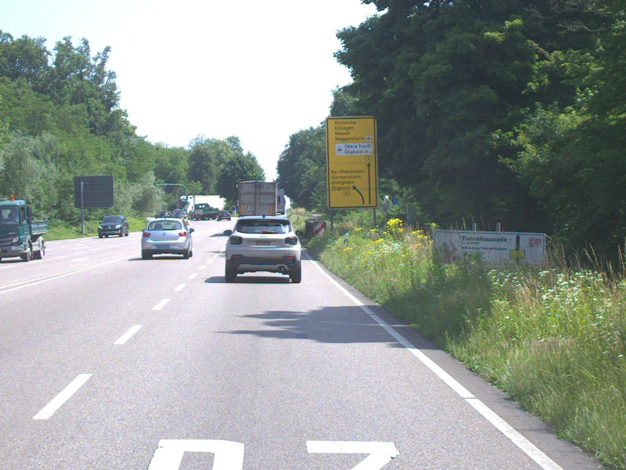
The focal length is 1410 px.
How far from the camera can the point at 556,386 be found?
36.8ft

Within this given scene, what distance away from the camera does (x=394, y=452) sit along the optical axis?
916 cm

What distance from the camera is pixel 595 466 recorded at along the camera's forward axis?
346 inches

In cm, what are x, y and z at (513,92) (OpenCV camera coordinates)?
(791, -557, 5593)

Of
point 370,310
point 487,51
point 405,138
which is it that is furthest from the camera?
point 405,138

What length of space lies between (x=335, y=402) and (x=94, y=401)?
196 cm

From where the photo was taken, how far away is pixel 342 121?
58.6 metres

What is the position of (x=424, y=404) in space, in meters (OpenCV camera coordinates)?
(0.90, 1.36, 11.46)

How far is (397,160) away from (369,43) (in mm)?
5357

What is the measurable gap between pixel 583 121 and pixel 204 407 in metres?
34.3

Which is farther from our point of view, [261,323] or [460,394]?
[261,323]

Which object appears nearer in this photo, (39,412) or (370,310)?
(39,412)

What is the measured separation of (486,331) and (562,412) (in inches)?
226

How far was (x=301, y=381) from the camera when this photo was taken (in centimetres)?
1288

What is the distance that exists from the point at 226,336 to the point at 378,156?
4163cm

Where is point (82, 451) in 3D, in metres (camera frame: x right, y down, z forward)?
(-1.48, 1.38, 9.06)

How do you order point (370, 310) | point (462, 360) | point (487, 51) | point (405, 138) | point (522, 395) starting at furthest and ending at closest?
1. point (405, 138)
2. point (487, 51)
3. point (370, 310)
4. point (462, 360)
5. point (522, 395)

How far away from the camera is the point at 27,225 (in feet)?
185

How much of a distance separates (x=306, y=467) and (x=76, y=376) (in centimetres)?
488

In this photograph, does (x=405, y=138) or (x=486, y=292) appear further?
(x=405, y=138)

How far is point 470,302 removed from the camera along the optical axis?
56.9 feet

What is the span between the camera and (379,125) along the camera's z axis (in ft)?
192

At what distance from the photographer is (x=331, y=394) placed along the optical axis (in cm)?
1204
